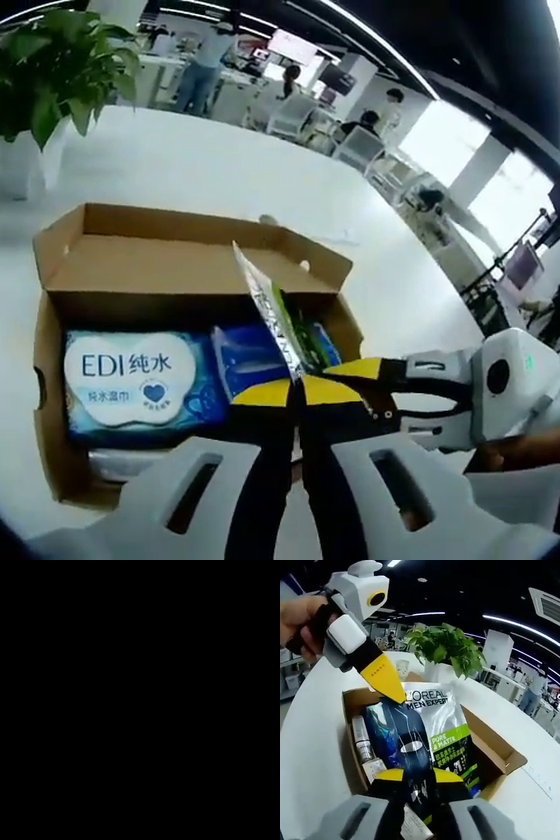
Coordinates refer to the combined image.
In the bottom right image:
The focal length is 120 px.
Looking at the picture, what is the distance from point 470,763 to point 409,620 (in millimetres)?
6962

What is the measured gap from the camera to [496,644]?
4.110 metres

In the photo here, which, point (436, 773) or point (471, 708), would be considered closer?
point (436, 773)

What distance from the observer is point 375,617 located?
513.6 centimetres

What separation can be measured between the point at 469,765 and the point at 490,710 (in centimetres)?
45.3

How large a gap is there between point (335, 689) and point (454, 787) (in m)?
0.497

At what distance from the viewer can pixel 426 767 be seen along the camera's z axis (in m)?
0.107

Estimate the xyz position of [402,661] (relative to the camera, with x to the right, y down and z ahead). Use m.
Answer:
(-0.093, -0.206, 0.624)

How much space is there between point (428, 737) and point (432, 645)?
46.0cm

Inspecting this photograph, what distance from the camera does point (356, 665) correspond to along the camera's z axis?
0.283 feet

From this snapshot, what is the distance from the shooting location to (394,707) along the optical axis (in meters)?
0.112

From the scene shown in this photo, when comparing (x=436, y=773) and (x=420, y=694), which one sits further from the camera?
(x=420, y=694)

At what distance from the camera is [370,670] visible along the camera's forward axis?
9.1 cm

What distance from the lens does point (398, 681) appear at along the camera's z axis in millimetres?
102

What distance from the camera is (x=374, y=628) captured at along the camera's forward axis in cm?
545.1

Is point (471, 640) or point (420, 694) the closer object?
point (420, 694)

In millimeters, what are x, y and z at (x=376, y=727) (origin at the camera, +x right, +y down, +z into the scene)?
(-79, 49, 210)
